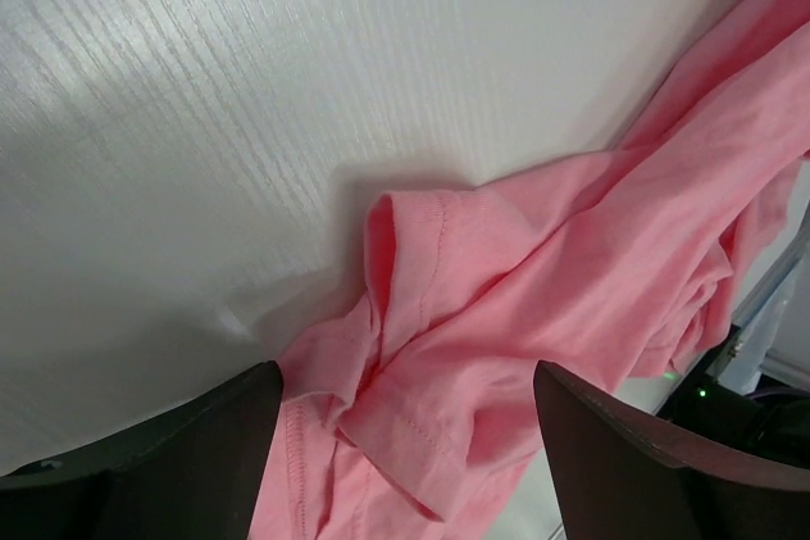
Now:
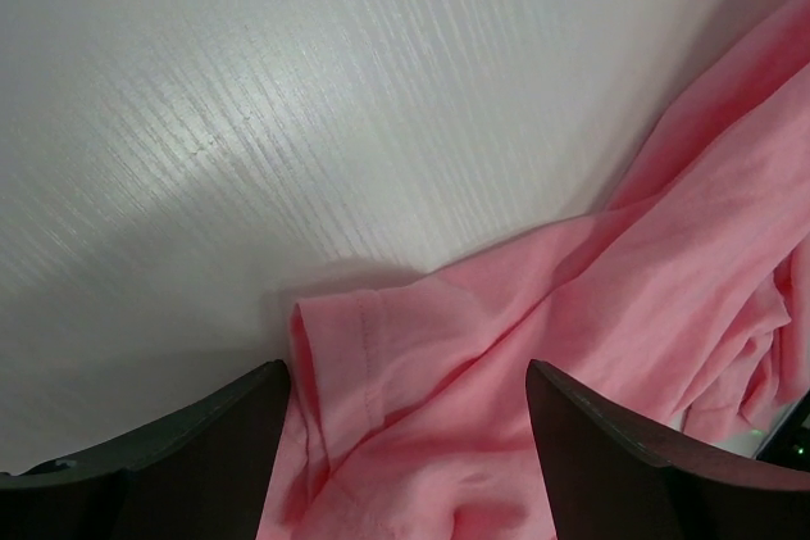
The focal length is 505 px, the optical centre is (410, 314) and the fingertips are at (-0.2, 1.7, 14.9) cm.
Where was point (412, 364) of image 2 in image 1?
[462, 270]
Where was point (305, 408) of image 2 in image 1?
[372, 304]
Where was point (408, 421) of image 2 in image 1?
[447, 326]
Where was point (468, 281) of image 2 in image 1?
[515, 197]
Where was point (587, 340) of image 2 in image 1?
[602, 263]
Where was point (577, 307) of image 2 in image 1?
[593, 233]
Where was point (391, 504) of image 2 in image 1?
[440, 399]
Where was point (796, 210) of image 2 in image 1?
[770, 162]
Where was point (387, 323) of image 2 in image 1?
[459, 226]
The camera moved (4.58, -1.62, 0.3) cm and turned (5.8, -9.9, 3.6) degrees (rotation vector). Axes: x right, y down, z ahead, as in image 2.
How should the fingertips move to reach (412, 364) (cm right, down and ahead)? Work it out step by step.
Same point in image 1: (462, 270)
Lens distortion: small
Without the rotation = (462, 270) rotated by (-5.8, 9.9, -3.6) degrees = (551, 315)
Shift in x = 551 − 412 = 139 px
Pixels from centre = 551 − 410 = 141 px
Depth = (focal length × move right − pixels from centre × move ahead) / shift = (505 × 4.58 − 141 × 0.3) / 139 = (2312.9 − 42.3) / 139 = 2270.6 / 139 = 16.3 cm
Right of the camera = (x − centre x) × depth / focal length = (412 − 410) × 16.3 / 505 = 0.1 cm
Down from the camera = (y − centre y) × depth / focal length = (364 − 314) × 16.3 / 505 = 1.6 cm
From the fingertips = (right, down, depth) − fingertips = (0.1, 1.6, 16.3) − (-0.2, 1.7, 14.9) = (0.3, -0.1, 1.4) cm
Between the fingers? maybe
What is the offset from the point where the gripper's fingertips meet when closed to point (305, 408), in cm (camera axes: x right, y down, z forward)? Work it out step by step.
Same point in image 1: (372, 304)
Lens distortion: small
Without the rotation = (372, 304) rotated by (-5.8, 9.9, -3.6) degrees = (461, 355)
Shift in x = 461 − 305 = 156 px
Pixels from centre = 461 − 410 = 51 px
Depth = (focal length × move right − pixels from centre × move ahead) / shift = (505 × 4.58 − 51 × 0.3) / 156 = (2312.9 − 15.3) / 156 = 2297.6 / 156 = 14.7 cm
Right of the camera = (x − centre x) × depth / focal length = (305 − 410) × 14.7 / 505 = -3.1 cm
Down from the camera = (y − centre y) × depth / focal length = (408 − 314) × 14.7 / 505 = 2.7 cm
From the fingertips = (right, down, depth) − fingertips = (-3.1, 2.7, 14.7) − (-0.2, 1.7, 14.9) = (-2.9, 1.0, -0.2) cm
Between the fingers? maybe
